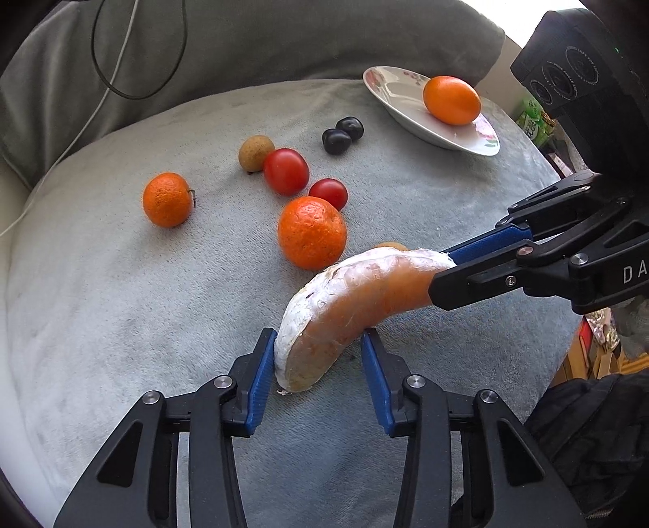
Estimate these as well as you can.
Listing the big tangerine seen at (311, 232) and the orange seen at (451, 100) by position from left to right, someone accidentally reversed the order. Which ended up last, the big tangerine seen at (311, 232) or the orange seen at (451, 100)?
Answer: the big tangerine
Which side should I shove the orange seen at (451, 100) from, left or right, so it slides out of the frame across the closer side edge?
Answer: left
